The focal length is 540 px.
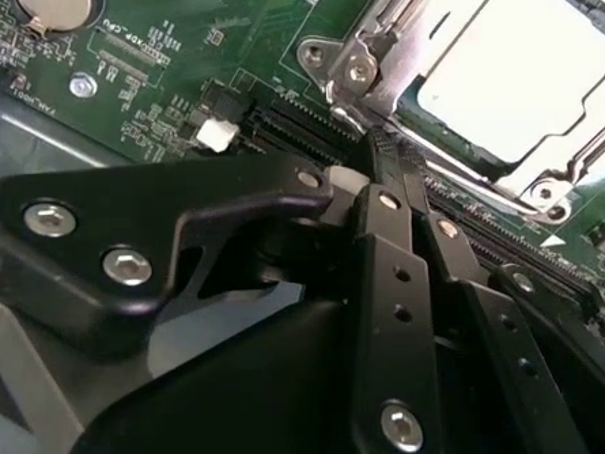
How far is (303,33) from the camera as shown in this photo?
0.146 m

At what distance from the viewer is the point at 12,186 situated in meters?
0.075

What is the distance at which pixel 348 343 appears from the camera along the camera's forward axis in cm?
7.7

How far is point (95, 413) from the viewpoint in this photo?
0.215ft

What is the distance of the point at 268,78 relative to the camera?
6.10 inches

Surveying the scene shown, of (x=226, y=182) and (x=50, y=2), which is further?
(x=50, y=2)

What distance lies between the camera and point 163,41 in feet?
0.498

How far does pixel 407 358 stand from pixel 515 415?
1.6 centimetres

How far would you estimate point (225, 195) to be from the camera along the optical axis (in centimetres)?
9.4

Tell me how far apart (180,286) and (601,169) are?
0.439ft

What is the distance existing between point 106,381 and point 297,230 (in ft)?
0.158

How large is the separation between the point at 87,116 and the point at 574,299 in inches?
6.87

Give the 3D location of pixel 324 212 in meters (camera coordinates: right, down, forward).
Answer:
(0.005, -0.003, 0.111)

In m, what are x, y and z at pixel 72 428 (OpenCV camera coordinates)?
(-0.026, 0.023, 0.065)

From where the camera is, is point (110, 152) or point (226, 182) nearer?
point (226, 182)

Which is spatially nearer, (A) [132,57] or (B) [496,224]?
(A) [132,57]

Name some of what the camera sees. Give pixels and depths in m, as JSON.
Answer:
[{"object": "cpu cover", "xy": [568, 162], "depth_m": 0.157}]

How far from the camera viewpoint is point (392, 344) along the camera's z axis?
0.247ft
